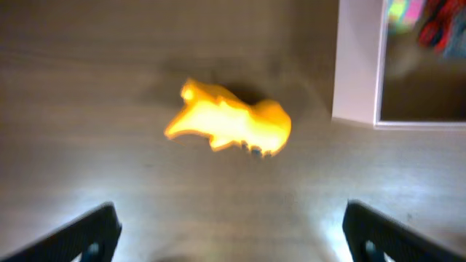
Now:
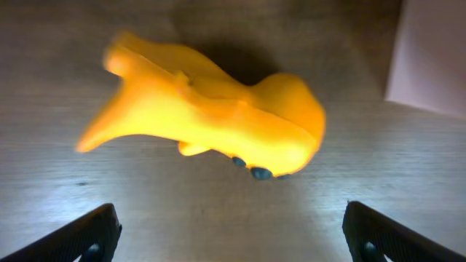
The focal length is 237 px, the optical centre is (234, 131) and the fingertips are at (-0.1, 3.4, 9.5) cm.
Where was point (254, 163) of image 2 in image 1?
[253, 145]
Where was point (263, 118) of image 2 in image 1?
[259, 120]
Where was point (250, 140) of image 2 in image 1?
[251, 131]
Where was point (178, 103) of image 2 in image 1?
[217, 112]
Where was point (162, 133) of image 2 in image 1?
[205, 130]
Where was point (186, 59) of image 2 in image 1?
[220, 92]
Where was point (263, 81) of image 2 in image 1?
[259, 102]
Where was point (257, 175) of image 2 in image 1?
[254, 151]
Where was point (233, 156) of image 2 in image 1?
[242, 142]
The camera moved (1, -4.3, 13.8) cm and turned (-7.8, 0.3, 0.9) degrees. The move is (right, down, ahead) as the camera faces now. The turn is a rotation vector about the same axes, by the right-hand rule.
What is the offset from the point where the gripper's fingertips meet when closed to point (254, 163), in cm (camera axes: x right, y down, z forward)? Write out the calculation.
Match in image 1: (253, 145)
Lens distortion: small
With the camera's turn undone = (253, 145) rotated by (7.8, -0.3, -0.9) degrees = (252, 112)
Shift in y = 112 − 163 = -51 px
Pixels from centre = 112 − 131 = -19 px
Depth = (focal length × move down − pixels from centre × move ahead) ÷ shift = (237 × (-4.3) − (-19) × 13.8) ÷ (-51) = (-1019.1 − (-262.2)) ÷ (-51) = -756.9 ÷ (-51) = 14.8 cm
Right of the camera = (x − centre x) × depth ÷ focal length = (254 − 234) × 14.8 ÷ 237 = 1.2 cm
Down from the camera = (y − centre y) × depth ÷ focal length = (163 − 131) × 14.8 ÷ 237 = 2.0 cm
From the fingertips = (right, down, depth) − fingertips = (1.2, 2.0, 14.8) − (-0.1, 3.4, 9.5) = (1.3, -1.4, 5.3) cm
Between the fingers? no
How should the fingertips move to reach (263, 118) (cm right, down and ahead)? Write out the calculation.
Match in image 1: (259, 120)
Lens distortion: small
With the camera's turn undone = (259, 120) rotated by (7.8, -0.3, -0.9) degrees = (258, 87)
Shift in y = 87 − 118 = -31 px
Pixels from centre = 87 − 131 = -44 px
Depth = (focal length × move down − pixels from centre × move ahead) ÷ shift = (237 × (-4.3) − (-44) × 13.8) ÷ (-31) = (-1019.1 − (-607.2)) ÷ (-31) = -411.9 ÷ (-31) = 13.3 cm
Right of the camera = (x − centre x) × depth ÷ focal length = (263 − 234) × 13.3 ÷ 237 = 1.6 cm
Down from the camera = (y − centre y) × depth ÷ focal length = (118 − 131) × 13.3 ÷ 237 = -0.7 cm
From the fingertips = (right, down, depth) − fingertips = (1.6, -0.7, 13.3) − (-0.1, 3.4, 9.5) = (1.7, -4.1, 3.8) cm
Between the fingers? no
